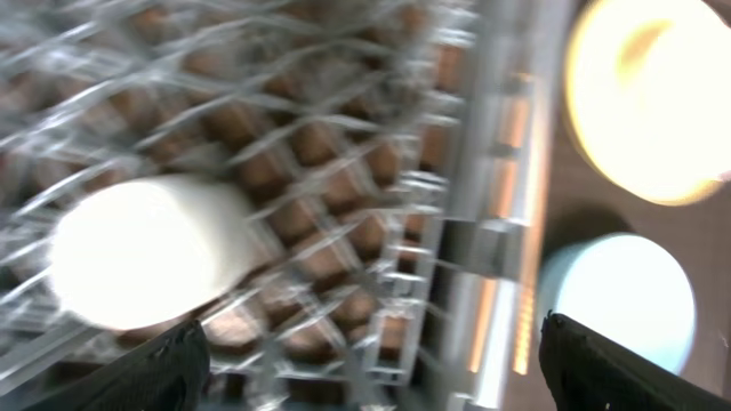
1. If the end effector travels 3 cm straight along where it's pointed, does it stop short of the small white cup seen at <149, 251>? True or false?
True
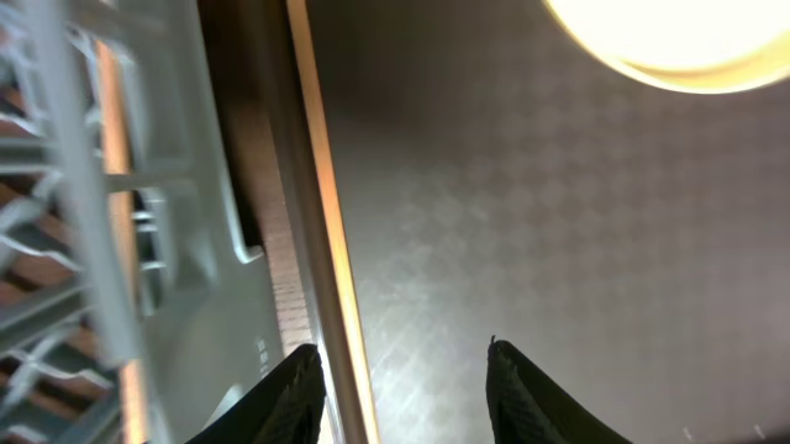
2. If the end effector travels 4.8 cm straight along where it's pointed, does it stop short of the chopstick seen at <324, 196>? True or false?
True
